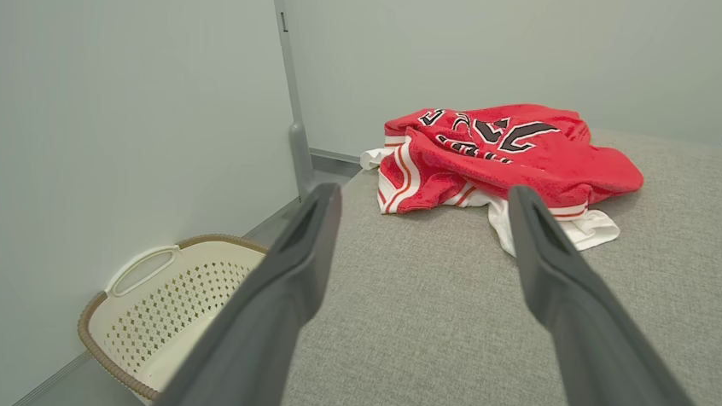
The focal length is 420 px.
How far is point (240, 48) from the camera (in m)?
0.691
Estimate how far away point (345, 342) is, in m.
0.265
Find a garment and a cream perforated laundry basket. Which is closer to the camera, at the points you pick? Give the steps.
Garment: pixel (458, 156), depth ~ 37.6 cm
Cream perforated laundry basket: pixel (143, 322), depth ~ 63.0 cm
Depths: 37.6 < 63.0
Closer: garment
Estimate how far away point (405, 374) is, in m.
0.246
